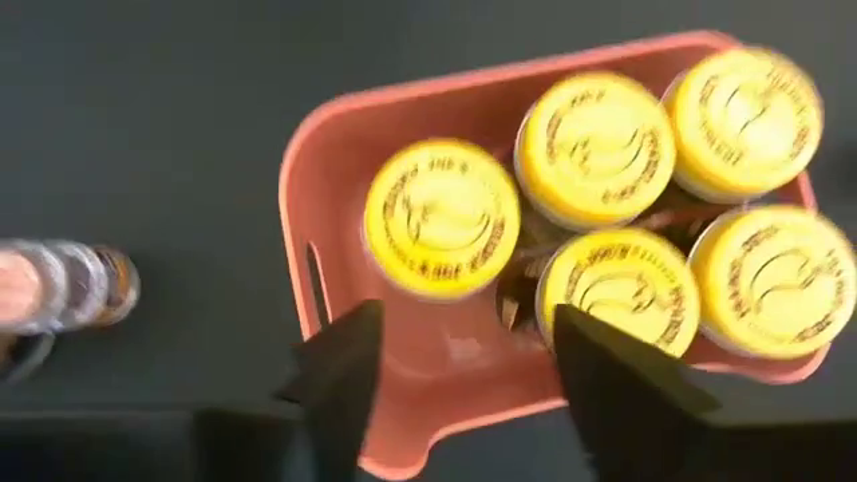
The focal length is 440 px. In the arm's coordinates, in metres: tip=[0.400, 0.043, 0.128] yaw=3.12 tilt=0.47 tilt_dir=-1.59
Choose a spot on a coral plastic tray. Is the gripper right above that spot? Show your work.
Coral plastic tray: at (322, 159)
Spot straight below the gripper: (450, 302)
Offset right in the image ~ -0.055 m
Offset up in the image ~ 0.060 m
Image right, in the arm's axes = (cos(yaw), sin(yaw)) = (cos(3.12), sin(3.12)) = (-1.000, 0.022)
Image up, in the arm's axes = (-sin(yaw), cos(yaw)) = (-0.022, -1.000)
Move = offset right * image right + offset up * image up = -0.055 * (-1.000, 0.022) + 0.060 * (-0.022, -1.000) = (0.054, -0.061) m
New position = tip + move = (0.400, 0.043) + (0.054, -0.061) = (0.454, -0.018) m
Distance to move = sqrt(0.054**2 + (-0.061)**2) = 0.081 m
Lined up (within 0.02 m)? 0.081 >= 0.02, so no
